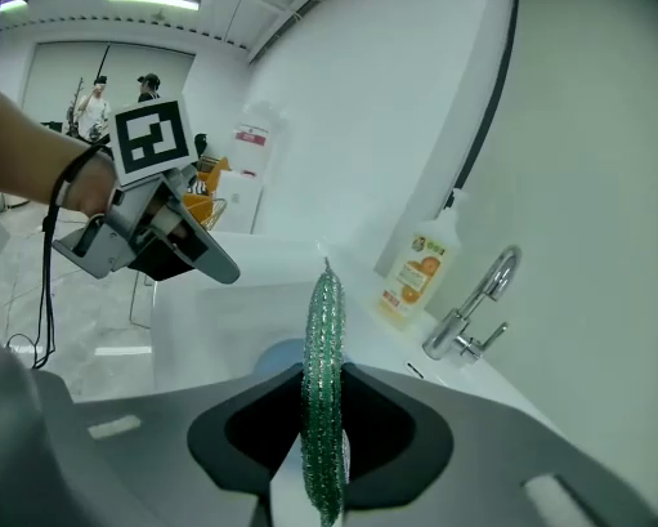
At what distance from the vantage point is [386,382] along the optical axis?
0.249 ft

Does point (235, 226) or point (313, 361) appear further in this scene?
point (235, 226)

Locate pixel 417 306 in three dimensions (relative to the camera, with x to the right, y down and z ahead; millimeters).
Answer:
(177, 84, 362)

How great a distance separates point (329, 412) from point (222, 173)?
1.405m

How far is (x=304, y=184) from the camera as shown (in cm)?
85.5

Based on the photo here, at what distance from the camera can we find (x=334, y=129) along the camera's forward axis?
2.327 ft

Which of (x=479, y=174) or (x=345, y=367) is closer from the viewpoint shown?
(x=345, y=367)

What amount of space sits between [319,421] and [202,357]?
0.219 metres

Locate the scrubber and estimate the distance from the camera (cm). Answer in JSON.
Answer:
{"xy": [327, 385], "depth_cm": 8.9}

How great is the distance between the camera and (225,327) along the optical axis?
0.273m

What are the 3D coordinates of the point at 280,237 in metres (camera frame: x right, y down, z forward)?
(-0.150, -0.079, 0.585)

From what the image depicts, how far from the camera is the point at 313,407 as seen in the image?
83mm

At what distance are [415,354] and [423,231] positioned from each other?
0.819 ft

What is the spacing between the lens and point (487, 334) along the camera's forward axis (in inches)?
16.52

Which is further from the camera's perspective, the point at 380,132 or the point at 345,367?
the point at 380,132

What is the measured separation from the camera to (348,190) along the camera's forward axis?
0.638 meters

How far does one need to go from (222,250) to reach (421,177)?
18.91 inches

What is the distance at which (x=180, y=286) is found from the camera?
0.992 ft
